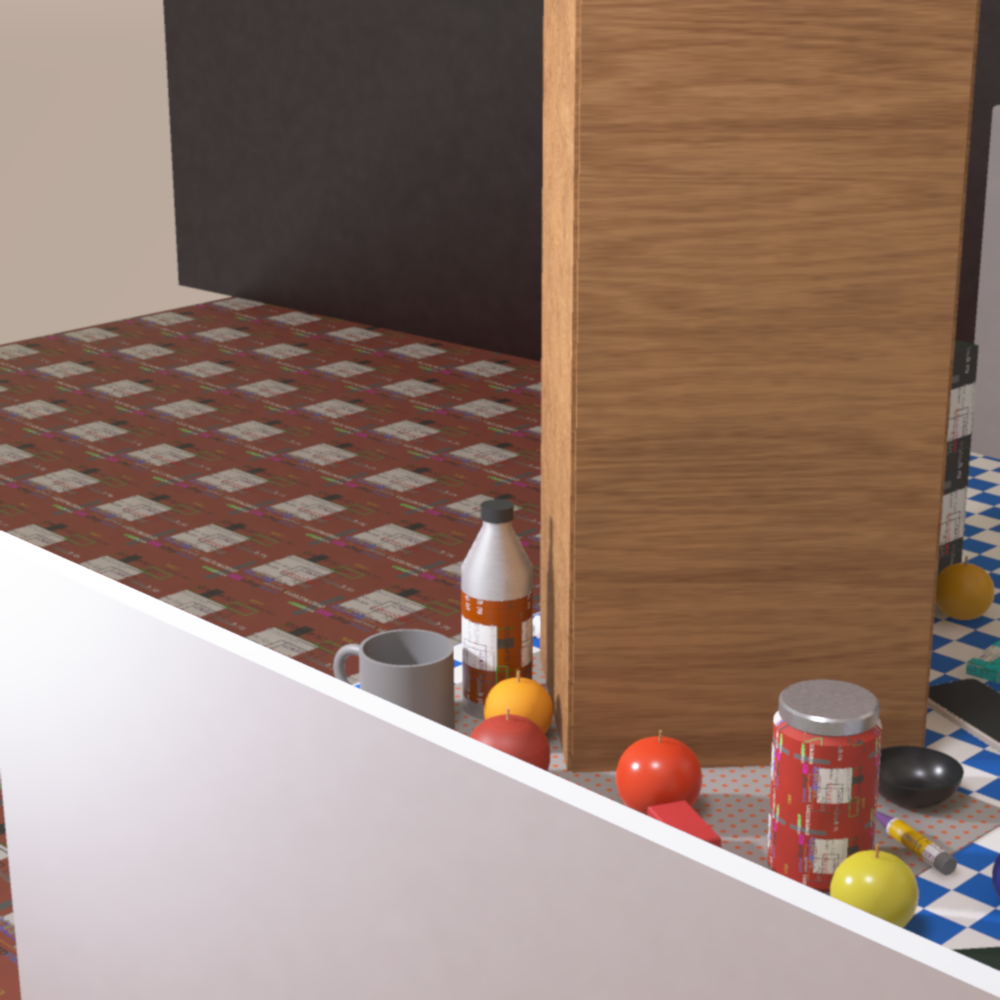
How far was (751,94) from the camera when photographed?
5.120 ft

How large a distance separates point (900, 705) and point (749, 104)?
0.542 metres

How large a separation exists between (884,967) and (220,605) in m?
3.338

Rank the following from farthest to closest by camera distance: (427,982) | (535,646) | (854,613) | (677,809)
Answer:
1. (535,646)
2. (854,613)
3. (677,809)
4. (427,982)

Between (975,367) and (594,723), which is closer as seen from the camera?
(594,723)

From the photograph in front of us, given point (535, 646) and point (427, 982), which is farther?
point (535, 646)

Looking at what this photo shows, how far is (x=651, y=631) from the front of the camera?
170.3 cm

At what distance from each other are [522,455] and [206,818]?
382.7 cm

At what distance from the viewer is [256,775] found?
1393 mm

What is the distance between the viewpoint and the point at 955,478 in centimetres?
209.7

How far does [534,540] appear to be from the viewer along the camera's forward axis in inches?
182.85

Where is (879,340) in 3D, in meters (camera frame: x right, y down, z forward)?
(0.309, -0.130, 1.634)

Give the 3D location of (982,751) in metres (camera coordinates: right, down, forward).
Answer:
(0.429, 0.224, 1.783)

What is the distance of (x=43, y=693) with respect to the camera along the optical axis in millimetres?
1580

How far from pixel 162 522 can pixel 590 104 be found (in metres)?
3.346

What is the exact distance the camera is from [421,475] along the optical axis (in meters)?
5.097

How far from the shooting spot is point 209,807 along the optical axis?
4.745 ft
